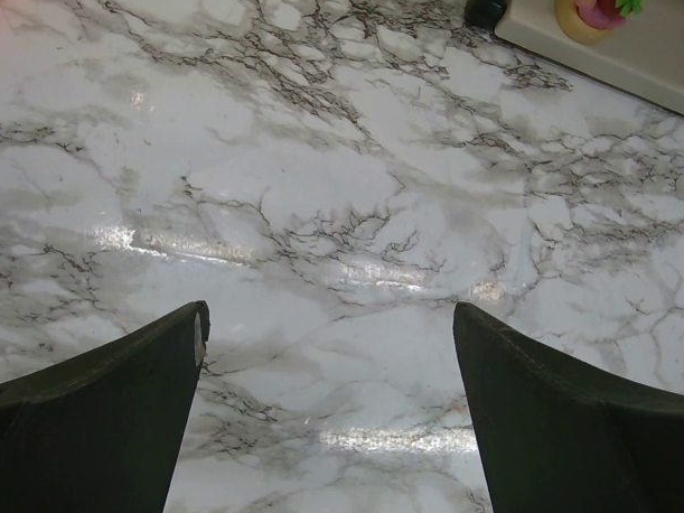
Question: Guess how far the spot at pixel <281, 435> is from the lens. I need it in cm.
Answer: 29.2 cm.

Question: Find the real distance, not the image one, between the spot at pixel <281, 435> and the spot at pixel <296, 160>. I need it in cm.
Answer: 19.0 cm.

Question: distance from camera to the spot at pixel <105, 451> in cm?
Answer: 9.0 cm.

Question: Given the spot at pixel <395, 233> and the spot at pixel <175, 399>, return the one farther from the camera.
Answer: The spot at pixel <395, 233>.

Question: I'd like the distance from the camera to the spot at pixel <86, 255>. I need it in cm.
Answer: 27.6 cm.

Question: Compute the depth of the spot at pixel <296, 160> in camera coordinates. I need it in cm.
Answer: 31.7 cm.

